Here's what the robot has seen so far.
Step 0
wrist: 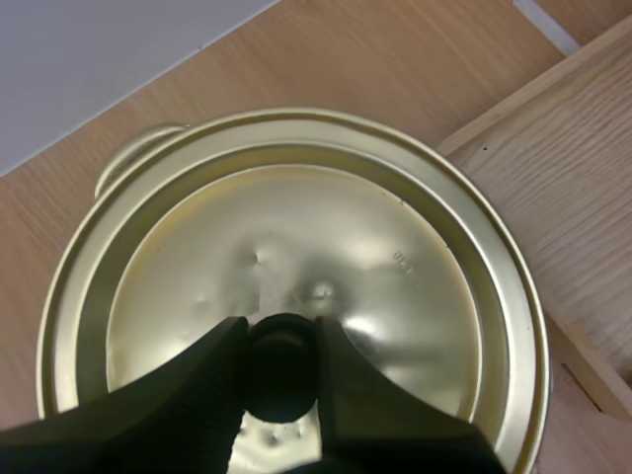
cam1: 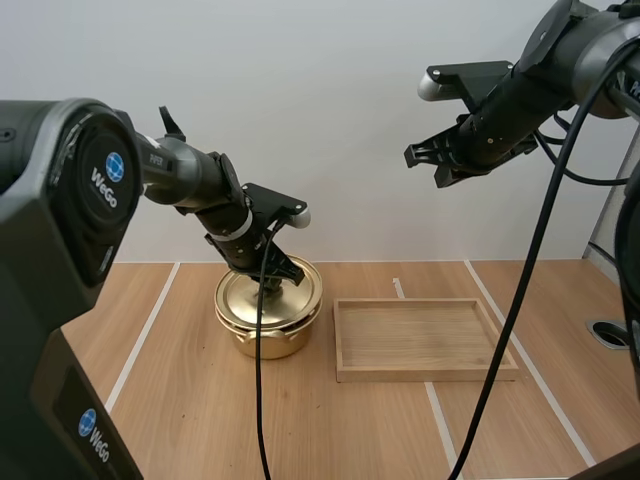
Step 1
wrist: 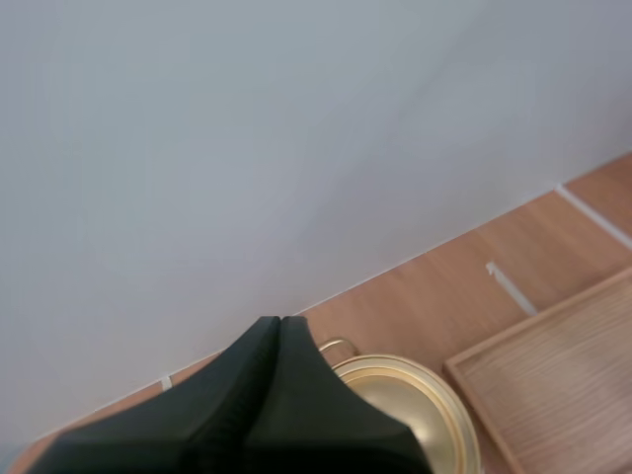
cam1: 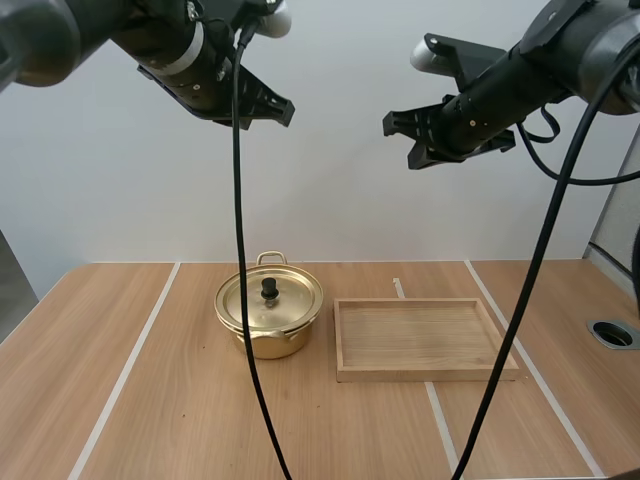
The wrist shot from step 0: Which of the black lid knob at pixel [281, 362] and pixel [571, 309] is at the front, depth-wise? The black lid knob at pixel [281, 362] is nearer the lens.
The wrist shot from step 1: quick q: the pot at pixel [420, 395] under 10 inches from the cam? No.
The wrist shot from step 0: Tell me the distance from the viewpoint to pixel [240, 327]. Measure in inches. 4.5 inches or so.
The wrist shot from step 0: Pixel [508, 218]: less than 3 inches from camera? No.
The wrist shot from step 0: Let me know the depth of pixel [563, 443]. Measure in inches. I'd estimate 7.6 inches.
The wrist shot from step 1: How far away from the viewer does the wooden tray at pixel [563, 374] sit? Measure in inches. Close to 15.9 inches.
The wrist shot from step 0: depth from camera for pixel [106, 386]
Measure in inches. It's about 5.3 inches away.
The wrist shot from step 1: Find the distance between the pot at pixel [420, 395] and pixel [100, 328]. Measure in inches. My estimate is 12.8 inches.
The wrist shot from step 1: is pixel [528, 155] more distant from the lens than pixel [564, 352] Yes.
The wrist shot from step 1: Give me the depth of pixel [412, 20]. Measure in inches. Roughly 11.4 inches from the viewpoint.
